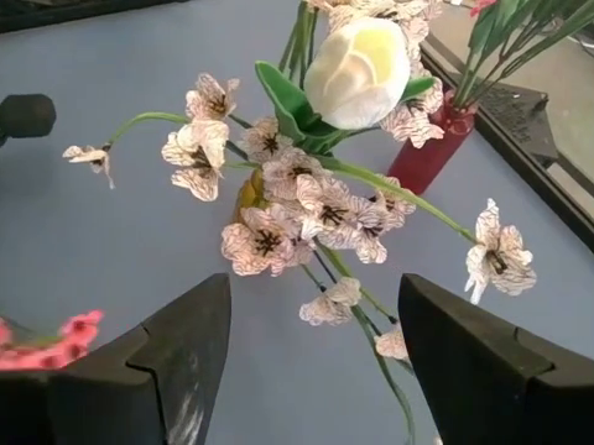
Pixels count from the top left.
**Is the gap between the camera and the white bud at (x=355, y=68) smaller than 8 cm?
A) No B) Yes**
A

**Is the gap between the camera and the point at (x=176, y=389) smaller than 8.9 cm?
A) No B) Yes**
B

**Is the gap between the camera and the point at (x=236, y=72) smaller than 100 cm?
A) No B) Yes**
B

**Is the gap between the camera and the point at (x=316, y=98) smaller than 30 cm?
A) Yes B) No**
A

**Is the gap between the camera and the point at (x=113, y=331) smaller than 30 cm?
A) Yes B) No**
B

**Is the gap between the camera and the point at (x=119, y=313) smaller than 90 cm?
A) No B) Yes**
B

